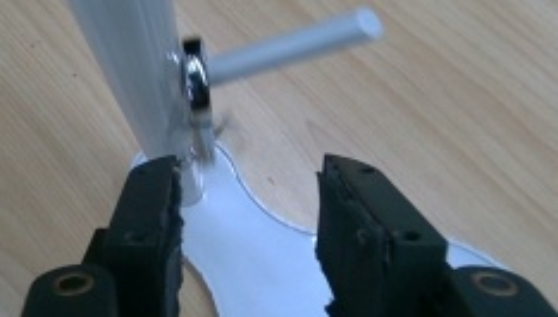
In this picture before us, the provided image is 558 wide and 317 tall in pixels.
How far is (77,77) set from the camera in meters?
0.283

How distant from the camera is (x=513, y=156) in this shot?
0.950ft

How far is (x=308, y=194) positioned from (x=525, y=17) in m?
0.161

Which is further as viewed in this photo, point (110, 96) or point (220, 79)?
point (110, 96)

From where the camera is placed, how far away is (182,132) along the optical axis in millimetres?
161

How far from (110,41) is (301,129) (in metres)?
0.185

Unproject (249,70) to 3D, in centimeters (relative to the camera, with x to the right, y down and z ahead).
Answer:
(-0.8, -2.2, 13.1)

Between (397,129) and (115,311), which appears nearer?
(115,311)

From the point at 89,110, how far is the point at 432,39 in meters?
0.196

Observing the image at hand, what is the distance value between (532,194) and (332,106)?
11.1cm

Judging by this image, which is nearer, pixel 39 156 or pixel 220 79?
pixel 220 79

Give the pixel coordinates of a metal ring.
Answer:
[196,79]

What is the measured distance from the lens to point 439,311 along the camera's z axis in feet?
0.241

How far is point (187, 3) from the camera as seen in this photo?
0.302 m

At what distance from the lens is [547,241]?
278 millimetres

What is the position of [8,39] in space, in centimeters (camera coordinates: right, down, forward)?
(-15.9, -7.0, 28.7)

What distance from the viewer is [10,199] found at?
0.261 metres

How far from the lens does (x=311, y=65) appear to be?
29.6cm
